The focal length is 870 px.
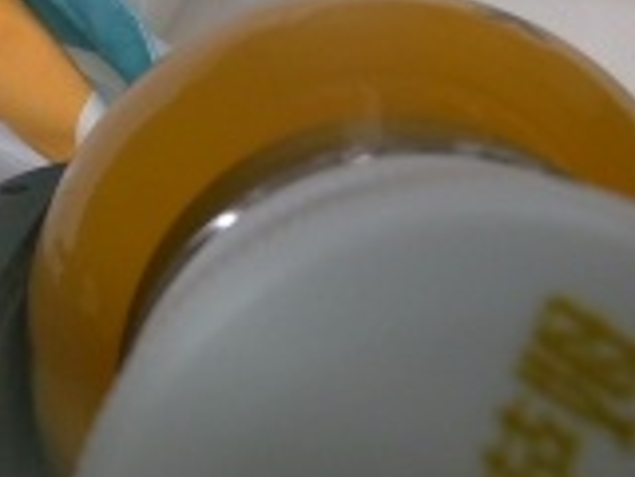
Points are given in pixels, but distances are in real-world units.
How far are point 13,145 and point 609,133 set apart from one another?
24.2 cm

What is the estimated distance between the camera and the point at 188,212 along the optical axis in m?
0.086

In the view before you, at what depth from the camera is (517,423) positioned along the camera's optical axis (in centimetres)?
6.1

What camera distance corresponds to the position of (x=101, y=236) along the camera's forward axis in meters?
0.087

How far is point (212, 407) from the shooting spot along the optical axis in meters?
0.062

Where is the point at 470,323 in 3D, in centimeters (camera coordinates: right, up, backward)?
(1.1, -0.6, -6.2)

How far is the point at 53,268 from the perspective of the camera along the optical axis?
0.089 m

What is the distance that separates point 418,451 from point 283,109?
3.9 centimetres

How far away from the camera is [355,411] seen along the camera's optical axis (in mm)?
61

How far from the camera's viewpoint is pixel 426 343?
0.062 meters

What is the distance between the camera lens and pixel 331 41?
0.289 feet

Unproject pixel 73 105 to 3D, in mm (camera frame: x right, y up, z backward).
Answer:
(-62, 34, -216)

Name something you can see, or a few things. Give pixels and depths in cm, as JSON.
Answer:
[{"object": "small bottle", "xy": [382, 363], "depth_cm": 6.2}]
